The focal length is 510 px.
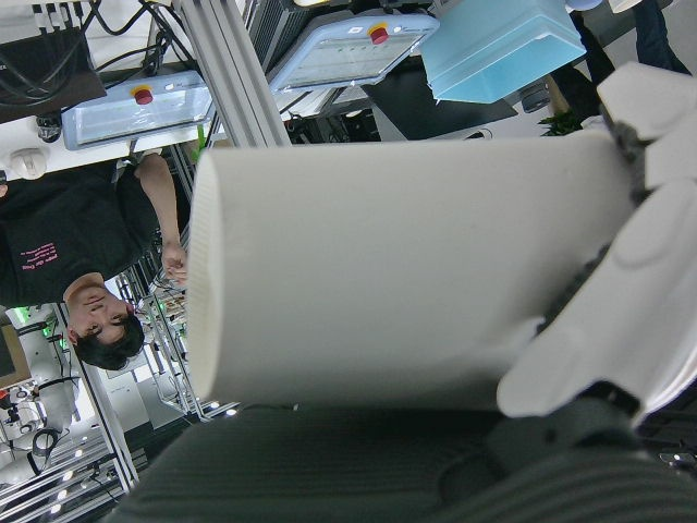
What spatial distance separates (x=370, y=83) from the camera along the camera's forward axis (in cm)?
113.4

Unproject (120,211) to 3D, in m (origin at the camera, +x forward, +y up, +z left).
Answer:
(1.572, 0.166, 0.714)

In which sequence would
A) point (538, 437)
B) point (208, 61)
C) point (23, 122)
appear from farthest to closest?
point (23, 122) > point (208, 61) > point (538, 437)

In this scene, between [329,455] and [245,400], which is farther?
[245,400]

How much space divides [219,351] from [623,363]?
7.4 centimetres

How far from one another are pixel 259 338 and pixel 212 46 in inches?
22.18

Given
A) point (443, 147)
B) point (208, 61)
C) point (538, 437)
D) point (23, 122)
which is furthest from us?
point (23, 122)

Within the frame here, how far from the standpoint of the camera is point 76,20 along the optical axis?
0.609 meters

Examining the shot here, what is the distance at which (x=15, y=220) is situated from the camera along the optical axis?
137.5 centimetres

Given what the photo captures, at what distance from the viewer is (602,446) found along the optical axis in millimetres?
77

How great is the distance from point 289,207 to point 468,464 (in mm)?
57

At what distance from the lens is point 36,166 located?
1021 millimetres

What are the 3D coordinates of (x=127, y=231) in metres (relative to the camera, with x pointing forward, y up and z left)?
(1.593, 0.106, 0.700)

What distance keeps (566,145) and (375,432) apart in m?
0.075

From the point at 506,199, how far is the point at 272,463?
6.7 centimetres

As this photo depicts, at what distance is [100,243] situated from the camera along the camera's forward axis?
5.018ft

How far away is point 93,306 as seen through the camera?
147.7 cm

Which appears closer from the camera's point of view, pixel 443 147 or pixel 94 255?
pixel 443 147

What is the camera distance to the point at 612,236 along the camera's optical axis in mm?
104

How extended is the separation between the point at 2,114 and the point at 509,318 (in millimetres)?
821

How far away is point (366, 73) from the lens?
41.52 inches

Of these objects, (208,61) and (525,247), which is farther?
(208,61)

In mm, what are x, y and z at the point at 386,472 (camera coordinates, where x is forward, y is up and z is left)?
(85, -35, -6)
